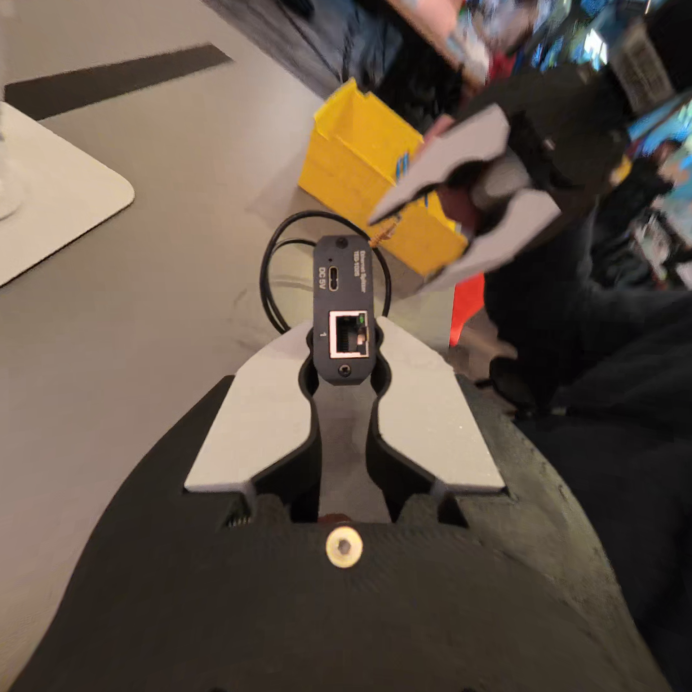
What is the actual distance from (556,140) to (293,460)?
9.24 inches

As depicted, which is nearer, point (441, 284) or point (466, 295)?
point (441, 284)

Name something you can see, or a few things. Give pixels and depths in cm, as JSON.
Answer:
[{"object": "yellow bin", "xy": [355, 157], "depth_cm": 39.8}, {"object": "black switch", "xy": [342, 299], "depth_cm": 10.2}, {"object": "orange cone", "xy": [466, 303], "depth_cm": 153.1}]

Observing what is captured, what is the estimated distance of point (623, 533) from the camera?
244mm

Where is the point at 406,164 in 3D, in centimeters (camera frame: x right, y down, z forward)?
(9.5, -28.8, 46.1)

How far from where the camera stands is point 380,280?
467 mm

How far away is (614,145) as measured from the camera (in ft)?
0.586

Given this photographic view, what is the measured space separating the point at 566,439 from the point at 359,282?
0.349m

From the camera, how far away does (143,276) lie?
289 millimetres

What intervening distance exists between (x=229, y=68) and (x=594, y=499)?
81.6 cm

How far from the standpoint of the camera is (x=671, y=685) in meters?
0.195

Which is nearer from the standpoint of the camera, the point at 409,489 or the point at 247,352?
the point at 409,489

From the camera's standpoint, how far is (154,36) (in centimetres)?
45.9

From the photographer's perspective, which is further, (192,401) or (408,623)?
(192,401)

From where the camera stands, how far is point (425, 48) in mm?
1301

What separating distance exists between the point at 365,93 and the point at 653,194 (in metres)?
2.339

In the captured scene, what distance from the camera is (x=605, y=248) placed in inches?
90.90

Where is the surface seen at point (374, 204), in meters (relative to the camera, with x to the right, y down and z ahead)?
(0.044, -0.218, 0.446)
